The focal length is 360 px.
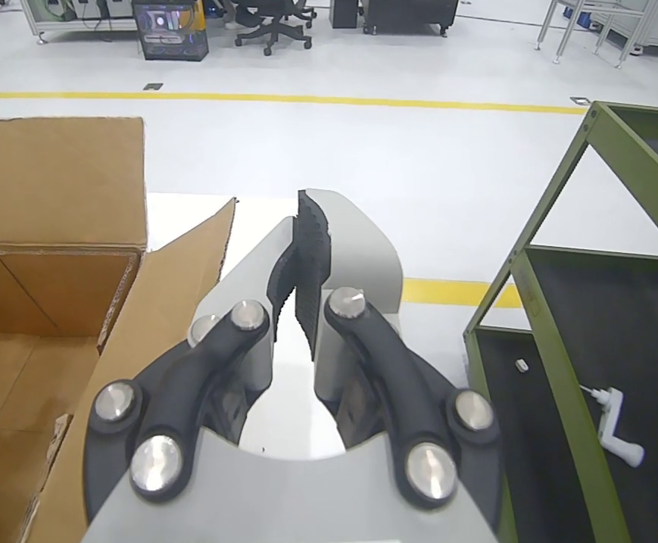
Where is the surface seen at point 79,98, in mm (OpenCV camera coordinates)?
(-1639, -1107, 2106)

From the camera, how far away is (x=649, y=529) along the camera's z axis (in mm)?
505

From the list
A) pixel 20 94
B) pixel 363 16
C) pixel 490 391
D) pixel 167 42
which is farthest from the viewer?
pixel 363 16

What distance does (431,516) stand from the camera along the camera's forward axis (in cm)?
6.0

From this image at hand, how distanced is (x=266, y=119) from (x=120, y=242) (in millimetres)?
1883

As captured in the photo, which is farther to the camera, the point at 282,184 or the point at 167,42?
the point at 167,42

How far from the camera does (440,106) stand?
2.159 meters

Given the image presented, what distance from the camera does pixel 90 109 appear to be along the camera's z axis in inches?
79.66

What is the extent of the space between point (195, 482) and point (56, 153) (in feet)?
1.160

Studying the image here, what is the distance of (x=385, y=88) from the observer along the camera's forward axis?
2276mm

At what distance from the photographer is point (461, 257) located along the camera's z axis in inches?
54.48

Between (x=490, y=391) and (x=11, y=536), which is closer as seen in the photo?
(x=11, y=536)

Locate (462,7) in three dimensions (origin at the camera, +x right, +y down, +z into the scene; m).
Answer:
(1.458, -2.849, 3.631)

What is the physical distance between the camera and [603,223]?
1.546 meters

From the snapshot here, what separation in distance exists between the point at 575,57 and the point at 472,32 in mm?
886

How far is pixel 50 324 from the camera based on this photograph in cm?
40.4

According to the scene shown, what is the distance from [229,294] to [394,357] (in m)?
0.044
